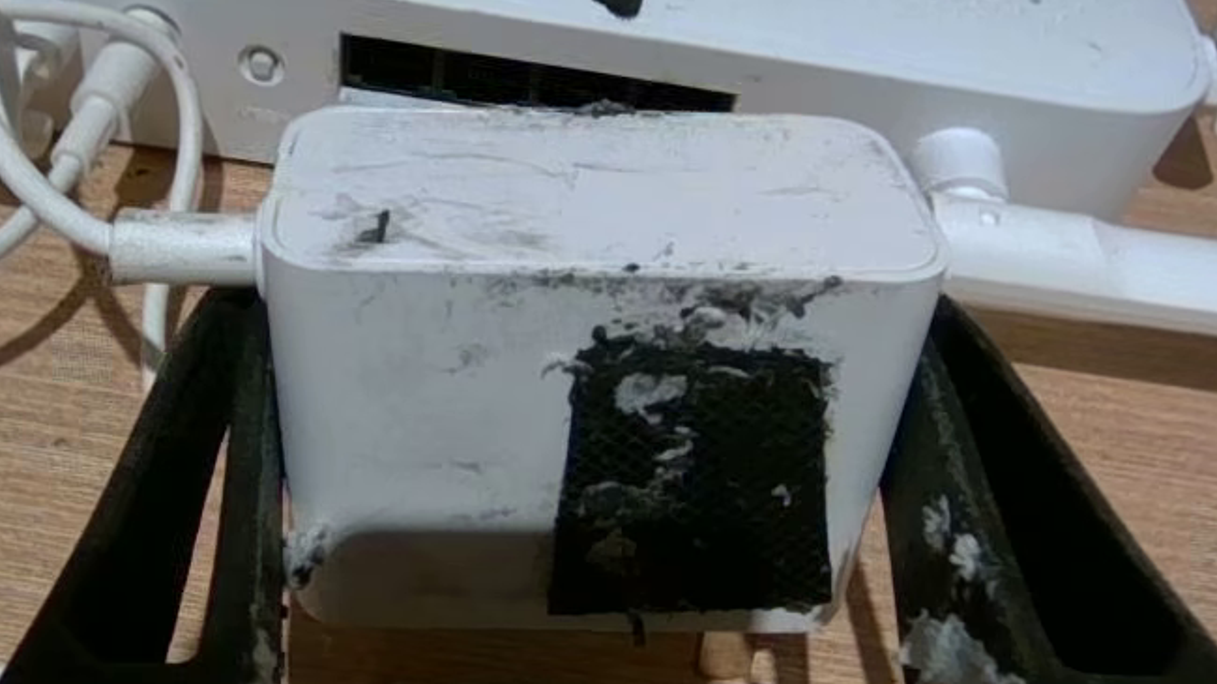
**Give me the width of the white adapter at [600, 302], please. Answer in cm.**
Best guess: 5.5 cm.

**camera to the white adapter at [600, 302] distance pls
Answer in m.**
The white adapter at [600, 302] sits about 0.101 m away.

